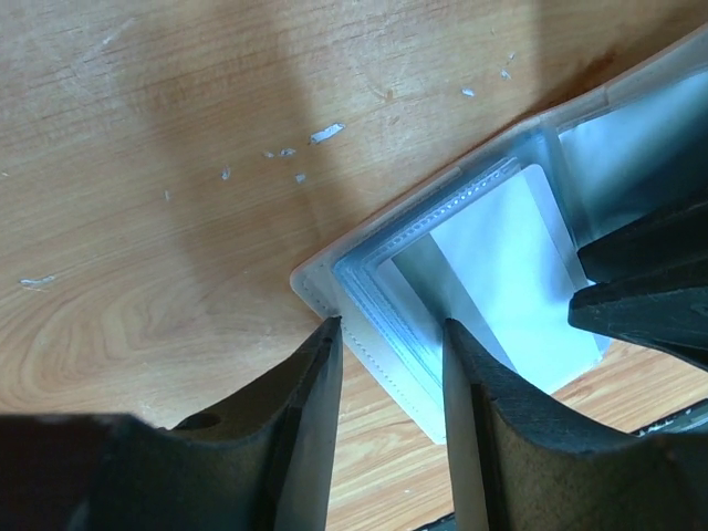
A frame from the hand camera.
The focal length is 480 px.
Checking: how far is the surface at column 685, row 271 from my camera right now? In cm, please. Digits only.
11
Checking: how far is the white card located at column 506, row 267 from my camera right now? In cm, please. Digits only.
14
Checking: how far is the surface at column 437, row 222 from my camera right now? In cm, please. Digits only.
13
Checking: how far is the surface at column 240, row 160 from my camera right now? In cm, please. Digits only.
12
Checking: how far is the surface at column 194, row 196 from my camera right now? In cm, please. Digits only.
12
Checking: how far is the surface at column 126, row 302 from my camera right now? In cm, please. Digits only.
13
